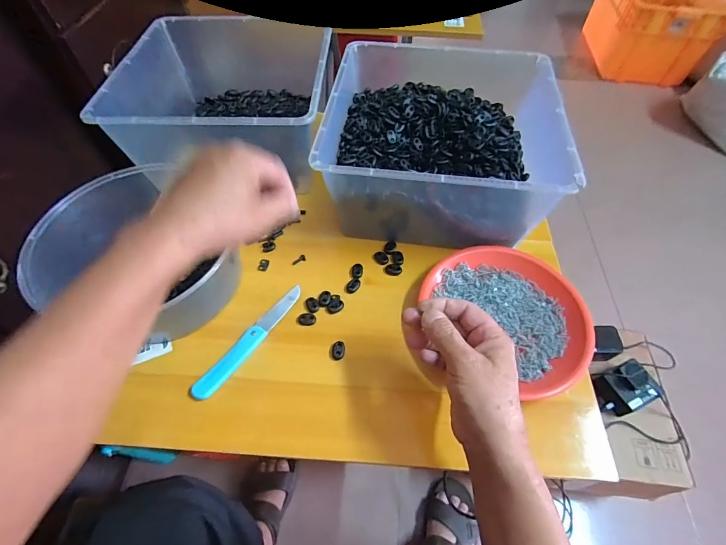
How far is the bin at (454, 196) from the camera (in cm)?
52.8
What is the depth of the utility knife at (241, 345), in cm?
43.3
